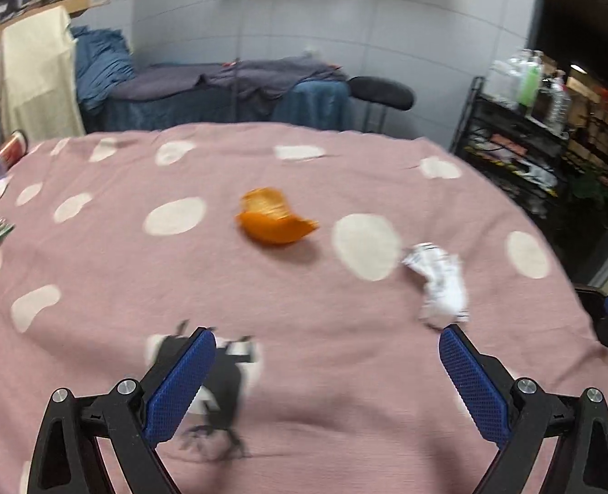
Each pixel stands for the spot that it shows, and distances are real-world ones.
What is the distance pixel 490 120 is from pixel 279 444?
93.5 centimetres

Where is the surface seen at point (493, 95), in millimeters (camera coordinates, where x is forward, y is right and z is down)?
(666, 611, -507)

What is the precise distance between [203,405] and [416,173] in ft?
1.10

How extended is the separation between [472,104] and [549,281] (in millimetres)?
699

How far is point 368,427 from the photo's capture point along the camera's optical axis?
12.1 cm

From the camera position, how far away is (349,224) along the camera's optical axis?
0.26m

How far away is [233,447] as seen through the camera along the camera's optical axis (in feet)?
0.37

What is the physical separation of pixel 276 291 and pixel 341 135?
0.32 m

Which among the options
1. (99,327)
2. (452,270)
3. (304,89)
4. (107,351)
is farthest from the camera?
(304,89)

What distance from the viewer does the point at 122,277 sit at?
20.6 cm

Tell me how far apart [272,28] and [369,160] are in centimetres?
146.6

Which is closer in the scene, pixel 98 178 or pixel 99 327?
pixel 99 327

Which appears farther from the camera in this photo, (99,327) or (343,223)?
(343,223)

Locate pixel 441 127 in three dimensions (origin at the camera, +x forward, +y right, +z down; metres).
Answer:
(1.141, 0.651, -0.582)

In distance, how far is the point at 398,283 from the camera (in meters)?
0.24

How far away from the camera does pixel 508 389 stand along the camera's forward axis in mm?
58

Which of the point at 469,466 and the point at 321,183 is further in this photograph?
the point at 321,183

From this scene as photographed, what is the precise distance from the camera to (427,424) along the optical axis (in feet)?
0.40

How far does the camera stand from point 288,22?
1180 millimetres

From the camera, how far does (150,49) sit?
1722 millimetres

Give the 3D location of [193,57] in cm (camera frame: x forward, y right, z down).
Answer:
(158.9, -84.3, -137.4)

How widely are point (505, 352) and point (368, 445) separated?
144 mm

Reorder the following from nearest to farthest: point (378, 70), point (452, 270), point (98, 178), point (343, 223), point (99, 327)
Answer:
point (99, 327) → point (452, 270) → point (343, 223) → point (98, 178) → point (378, 70)
